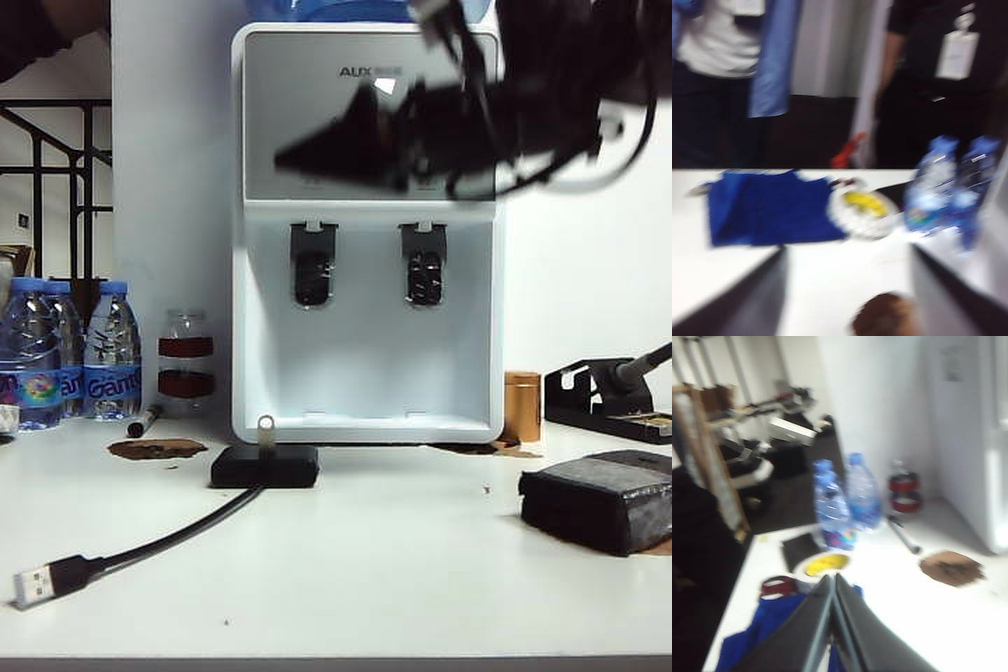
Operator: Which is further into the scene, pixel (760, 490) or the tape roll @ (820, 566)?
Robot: pixel (760, 490)
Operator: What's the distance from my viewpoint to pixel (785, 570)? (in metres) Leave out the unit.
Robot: 0.62
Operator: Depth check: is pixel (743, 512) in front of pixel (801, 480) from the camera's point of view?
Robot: yes
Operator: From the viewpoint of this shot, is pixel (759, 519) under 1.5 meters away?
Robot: no
